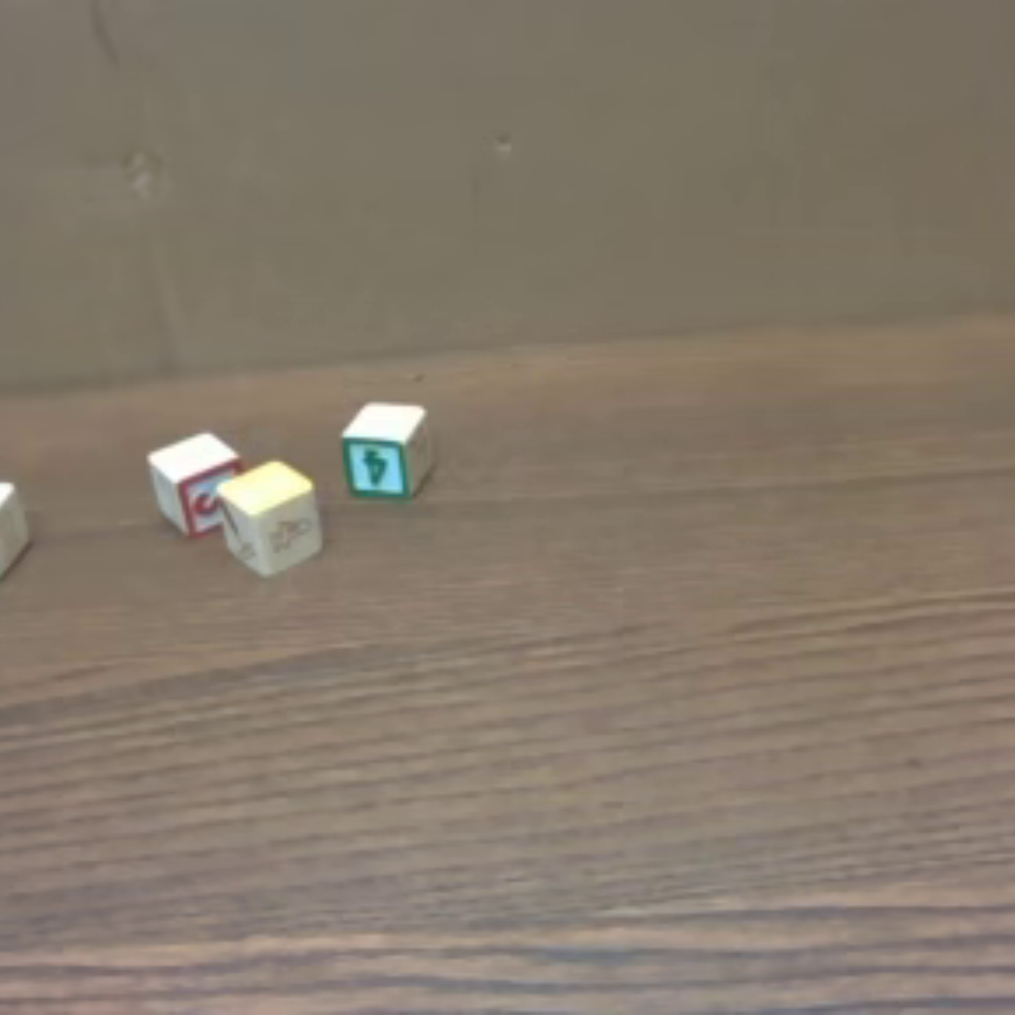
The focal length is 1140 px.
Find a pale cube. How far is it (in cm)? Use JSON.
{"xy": [274, 526], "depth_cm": 45.0}
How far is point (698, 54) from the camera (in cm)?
57.2
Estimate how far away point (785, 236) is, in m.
0.617
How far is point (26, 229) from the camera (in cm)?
60.3
